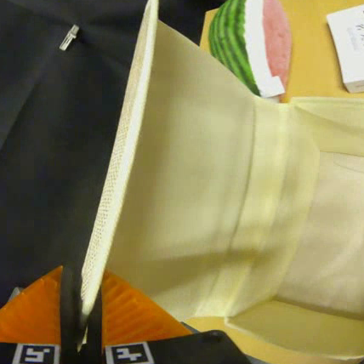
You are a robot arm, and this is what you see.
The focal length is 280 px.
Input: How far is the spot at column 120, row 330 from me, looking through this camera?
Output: approximately 8.8 cm
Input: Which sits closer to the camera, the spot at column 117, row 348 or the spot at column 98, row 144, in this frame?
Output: the spot at column 117, row 348
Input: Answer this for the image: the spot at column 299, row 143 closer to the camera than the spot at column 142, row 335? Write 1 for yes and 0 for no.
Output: 0
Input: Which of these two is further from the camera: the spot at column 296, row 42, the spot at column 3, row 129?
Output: the spot at column 3, row 129
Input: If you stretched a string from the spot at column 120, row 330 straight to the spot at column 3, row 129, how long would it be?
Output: approximately 79.5 cm
